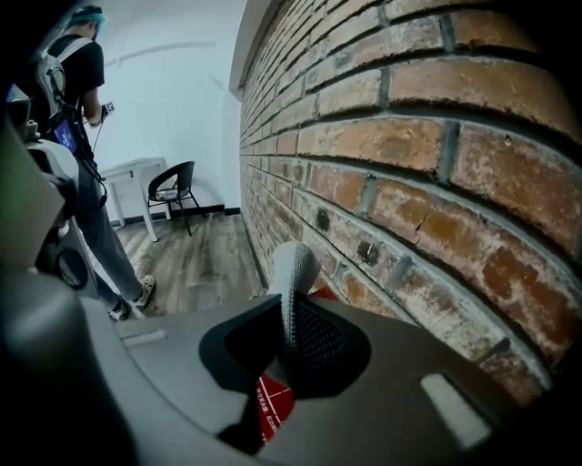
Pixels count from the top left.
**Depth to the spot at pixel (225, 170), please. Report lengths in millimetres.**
The camera sees the spot at pixel (225, 170) at a depth of 1403mm.

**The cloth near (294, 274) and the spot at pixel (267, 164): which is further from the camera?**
As for the cloth near (294, 274) and the spot at pixel (267, 164), the farther away is the spot at pixel (267, 164).

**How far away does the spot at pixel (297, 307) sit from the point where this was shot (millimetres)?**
The distance from the camera to the spot at pixel (297, 307) is 90mm.

